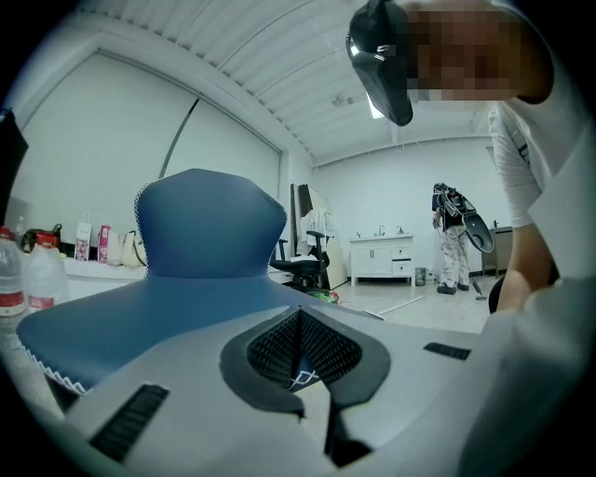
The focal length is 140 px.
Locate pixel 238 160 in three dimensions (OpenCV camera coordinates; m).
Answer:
(-0.898, -1.151, 1.849)

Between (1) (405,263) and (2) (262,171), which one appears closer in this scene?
(1) (405,263)

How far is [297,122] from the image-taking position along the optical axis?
226.8 centimetres

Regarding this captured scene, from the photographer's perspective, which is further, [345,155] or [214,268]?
[345,155]

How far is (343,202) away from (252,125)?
93.36 inches

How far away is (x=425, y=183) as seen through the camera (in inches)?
83.41

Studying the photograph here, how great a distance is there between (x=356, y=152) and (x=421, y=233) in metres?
2.205

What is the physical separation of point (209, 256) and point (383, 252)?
2416 millimetres

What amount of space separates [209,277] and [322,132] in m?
3.257

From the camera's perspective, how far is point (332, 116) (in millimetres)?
2114

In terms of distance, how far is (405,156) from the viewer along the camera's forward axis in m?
2.332

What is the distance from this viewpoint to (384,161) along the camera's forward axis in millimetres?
2579

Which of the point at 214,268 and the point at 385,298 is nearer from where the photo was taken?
the point at 214,268

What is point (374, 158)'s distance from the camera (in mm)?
2693

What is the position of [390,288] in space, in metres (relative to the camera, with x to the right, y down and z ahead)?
(1.375, 0.762, 1.831)

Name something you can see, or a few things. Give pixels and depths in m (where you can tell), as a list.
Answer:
- blue chair seat (140,320)
- blue backrest (209,224): 0.378 m

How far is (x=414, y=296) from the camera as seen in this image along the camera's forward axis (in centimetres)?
129.7

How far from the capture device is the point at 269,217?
1.554 ft
